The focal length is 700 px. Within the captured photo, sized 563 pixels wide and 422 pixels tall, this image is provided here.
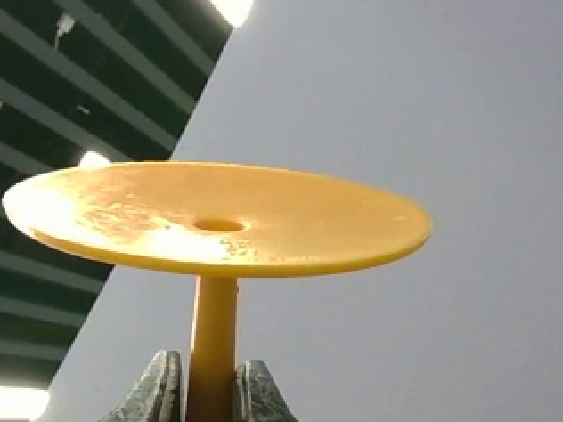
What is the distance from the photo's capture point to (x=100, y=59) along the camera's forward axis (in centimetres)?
224.1

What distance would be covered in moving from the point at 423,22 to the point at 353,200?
467 millimetres

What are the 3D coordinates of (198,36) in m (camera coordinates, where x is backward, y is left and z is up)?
(-2.546, 0.297, 0.611)

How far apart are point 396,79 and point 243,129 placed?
0.14m

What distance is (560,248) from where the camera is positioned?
1.624 feet

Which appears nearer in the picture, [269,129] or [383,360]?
[383,360]

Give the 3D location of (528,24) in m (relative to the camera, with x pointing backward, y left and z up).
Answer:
(-0.541, -0.180, 0.136)

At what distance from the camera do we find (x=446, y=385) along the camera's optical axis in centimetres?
50.7

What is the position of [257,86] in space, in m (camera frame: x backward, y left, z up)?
(-0.634, 0.022, 0.109)

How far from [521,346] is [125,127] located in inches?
83.55

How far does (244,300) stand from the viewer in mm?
592

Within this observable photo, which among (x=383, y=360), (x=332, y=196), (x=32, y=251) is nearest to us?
(x=332, y=196)

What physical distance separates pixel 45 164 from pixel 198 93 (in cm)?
68.8

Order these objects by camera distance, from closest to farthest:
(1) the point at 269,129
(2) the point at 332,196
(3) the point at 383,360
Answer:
(2) the point at 332,196
(3) the point at 383,360
(1) the point at 269,129

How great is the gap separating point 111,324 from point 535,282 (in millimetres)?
377

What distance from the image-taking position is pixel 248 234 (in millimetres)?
123

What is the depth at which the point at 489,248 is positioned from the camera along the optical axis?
1.694 ft

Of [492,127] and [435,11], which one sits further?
[435,11]

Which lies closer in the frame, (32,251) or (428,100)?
(428,100)

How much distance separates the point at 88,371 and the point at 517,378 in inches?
15.27

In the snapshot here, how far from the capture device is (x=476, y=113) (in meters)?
0.54

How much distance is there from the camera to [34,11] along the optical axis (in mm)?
1970

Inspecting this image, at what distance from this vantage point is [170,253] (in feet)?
0.36
